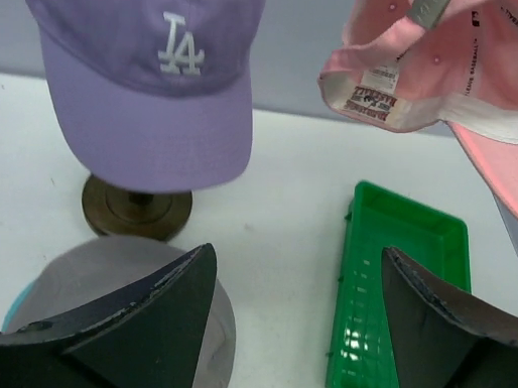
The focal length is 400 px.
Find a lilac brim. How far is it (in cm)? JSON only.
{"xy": [139, 141], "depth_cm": 28.9}
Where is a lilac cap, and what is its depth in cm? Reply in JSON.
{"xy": [146, 40], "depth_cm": 25.7}
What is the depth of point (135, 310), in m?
0.084
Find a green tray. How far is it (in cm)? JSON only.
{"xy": [383, 218], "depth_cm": 78.6}
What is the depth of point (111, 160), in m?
0.290
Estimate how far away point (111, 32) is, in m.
0.254
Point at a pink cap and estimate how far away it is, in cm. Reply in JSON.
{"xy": [515, 51], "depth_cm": 26.0}
